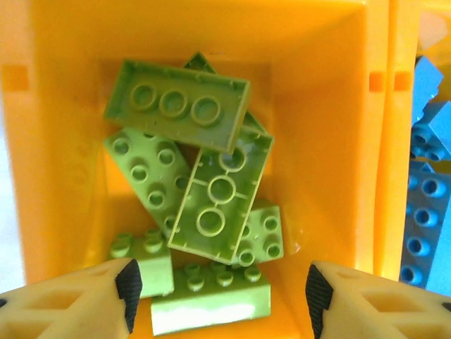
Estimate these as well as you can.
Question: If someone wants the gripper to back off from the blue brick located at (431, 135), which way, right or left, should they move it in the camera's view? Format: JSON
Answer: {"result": "left"}

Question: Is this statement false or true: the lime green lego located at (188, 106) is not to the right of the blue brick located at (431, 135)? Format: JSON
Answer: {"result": "true"}

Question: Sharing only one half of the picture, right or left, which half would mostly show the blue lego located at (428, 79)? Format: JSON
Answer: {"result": "right"}

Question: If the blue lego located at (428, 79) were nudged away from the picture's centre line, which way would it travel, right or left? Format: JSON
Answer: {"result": "right"}

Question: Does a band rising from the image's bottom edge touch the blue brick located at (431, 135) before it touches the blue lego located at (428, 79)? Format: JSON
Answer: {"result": "yes"}

